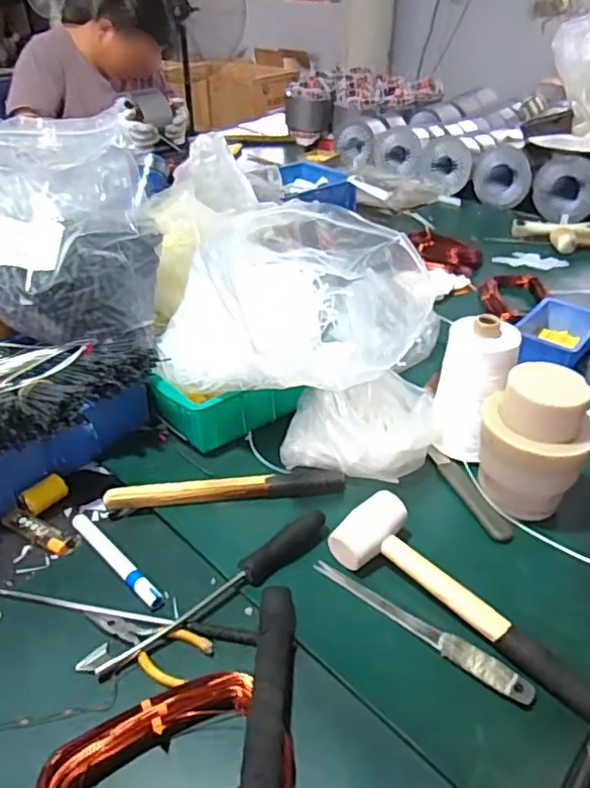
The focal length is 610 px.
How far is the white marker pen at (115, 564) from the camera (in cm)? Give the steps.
Opposite edges: (73, 516), (161, 607)
Actual size across the view ≈ 12.5 cm
Size in pixels = √((161 − 73)² + (607 − 516)²) = 127 px
Distance from the camera = focal length × actual size ÷ size in pixels = 610 × 12.5 ÷ 127 = 60.0 cm
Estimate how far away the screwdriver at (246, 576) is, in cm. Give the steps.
Opposite edges: (100, 681), (323, 515)
Actual size across the view ≈ 25.9 cm
Size in pixels = √((323 − 100)² + (681 − 515)²) = 278 px
Distance from the camera = focal length × actual size ÷ size in pixels = 610 × 25.9 ÷ 278 = 56.8 cm
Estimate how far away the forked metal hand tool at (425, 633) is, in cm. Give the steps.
Opposite edges: (317, 561), (534, 703)
Actual size across the view ≈ 22.9 cm
Size in pixels = √((534 − 317)² + (703 − 561)²) = 259 px
Distance from the camera = focal length × actual size ÷ size in pixels = 610 × 22.9 ÷ 259 = 53.9 cm
